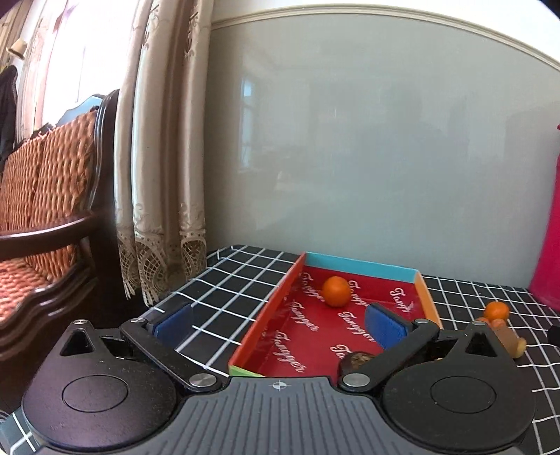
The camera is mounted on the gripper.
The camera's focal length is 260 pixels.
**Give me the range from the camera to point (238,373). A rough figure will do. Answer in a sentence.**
The range from the camera to point (238,373) is 16 centimetres.

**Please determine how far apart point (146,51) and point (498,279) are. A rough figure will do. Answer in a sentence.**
The distance from point (146,51) to point (498,279) is 89 centimetres.

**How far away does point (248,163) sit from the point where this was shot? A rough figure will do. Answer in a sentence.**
Along the camera's viewing axis, point (248,163) is 56 centimetres out.

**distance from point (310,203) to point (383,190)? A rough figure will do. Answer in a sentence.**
As the crow flies, point (310,203) to point (383,190) is 15 centimetres.

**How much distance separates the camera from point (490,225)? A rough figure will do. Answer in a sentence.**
Point (490,225) is at a depth of 41 centimetres.

